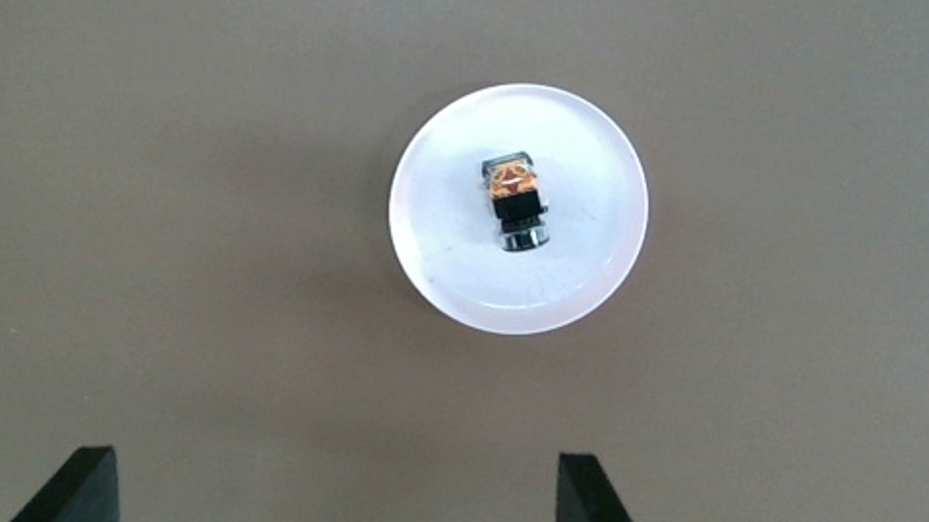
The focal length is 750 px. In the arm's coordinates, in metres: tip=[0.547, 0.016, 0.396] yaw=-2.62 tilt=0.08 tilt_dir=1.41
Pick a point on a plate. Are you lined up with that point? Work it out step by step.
Plate: pixel (494, 290)
Where the gripper would land: (402, 182)
Gap right in the image ≈ 0.069 m
Gap up in the image ≈ -0.085 m
Image right, in the arm's axes = (cos(yaw), sin(yaw)) = (cos(-2.62), sin(-2.62)) = (-0.867, -0.498)
Image up, in the arm's axes = (-sin(yaw), cos(yaw)) = (0.498, -0.867)
Move = gap right · image right + gap up · image up = 0.069 · (-0.867, -0.498) + (-0.085) · (0.498, -0.867) = (-0.102, 0.039) m
New position = tip + move = (0.547, 0.016) + (-0.102, 0.039) = (0.445, 0.055) m
Distance to move = √((-0.102)² + 0.039²) = 0.109 m
Lined up (within 0.02 m)? 0.109 ≥ 0.02, so no
